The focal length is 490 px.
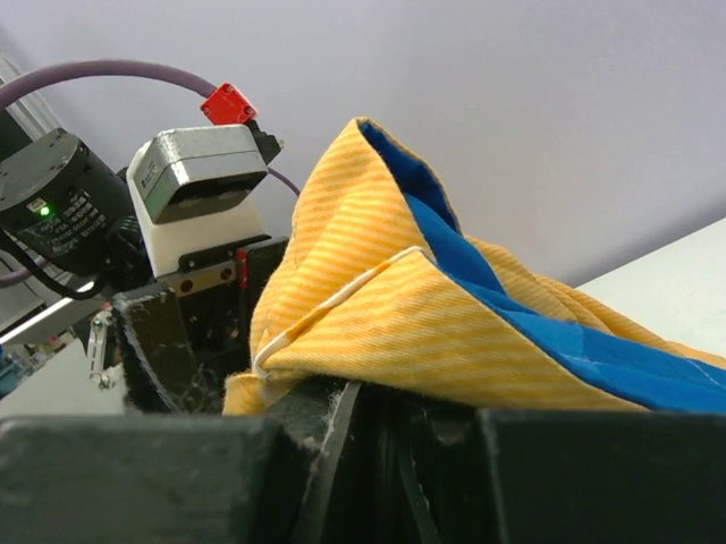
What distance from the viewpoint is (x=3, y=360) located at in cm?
253.1

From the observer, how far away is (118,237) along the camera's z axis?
26.4 centimetres

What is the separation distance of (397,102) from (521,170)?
20.4cm

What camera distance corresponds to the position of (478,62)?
651 millimetres

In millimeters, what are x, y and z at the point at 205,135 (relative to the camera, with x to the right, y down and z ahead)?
(-63, -55, 204)

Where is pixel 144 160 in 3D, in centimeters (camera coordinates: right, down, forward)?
(-9.2, -4.7, 21.4)

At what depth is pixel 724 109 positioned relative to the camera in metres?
0.638

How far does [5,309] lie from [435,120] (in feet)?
9.669

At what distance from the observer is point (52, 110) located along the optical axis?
28.55 inches

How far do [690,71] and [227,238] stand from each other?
67.9 centimetres

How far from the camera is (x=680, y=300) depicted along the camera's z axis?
59.3cm

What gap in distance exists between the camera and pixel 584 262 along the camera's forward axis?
754 millimetres

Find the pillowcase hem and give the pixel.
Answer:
[395,316]

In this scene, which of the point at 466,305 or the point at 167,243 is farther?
the point at 167,243

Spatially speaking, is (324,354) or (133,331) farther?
(133,331)

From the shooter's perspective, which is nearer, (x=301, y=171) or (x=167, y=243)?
(x=167, y=243)

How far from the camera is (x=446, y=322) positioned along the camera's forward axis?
0.084 metres

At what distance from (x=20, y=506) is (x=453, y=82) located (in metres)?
0.705
